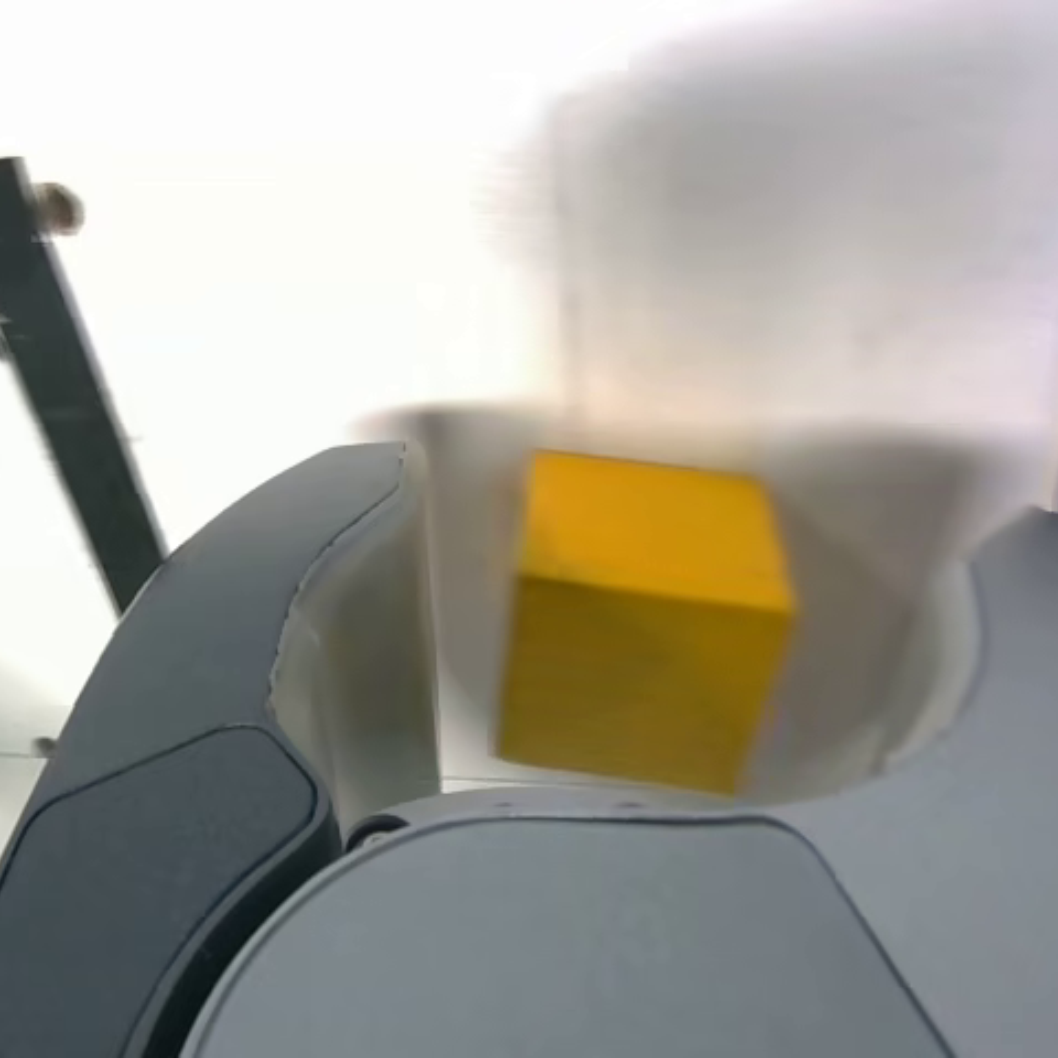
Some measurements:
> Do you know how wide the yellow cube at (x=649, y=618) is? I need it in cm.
4.0 cm
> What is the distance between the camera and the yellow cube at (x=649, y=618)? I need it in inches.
5.0 in
